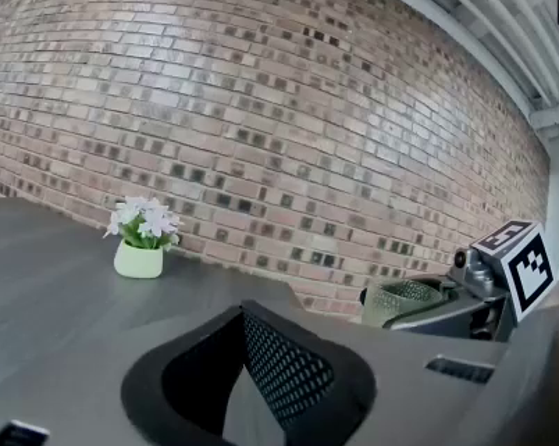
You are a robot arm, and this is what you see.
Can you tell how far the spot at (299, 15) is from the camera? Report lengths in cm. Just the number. 65.3
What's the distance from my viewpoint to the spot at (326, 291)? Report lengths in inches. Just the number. 33.4
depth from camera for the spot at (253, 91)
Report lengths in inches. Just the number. 26.1
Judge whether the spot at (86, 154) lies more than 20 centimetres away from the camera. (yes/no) Yes
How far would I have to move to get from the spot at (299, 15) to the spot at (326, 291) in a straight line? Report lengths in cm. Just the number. 116.8
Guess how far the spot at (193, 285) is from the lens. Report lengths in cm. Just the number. 53.0
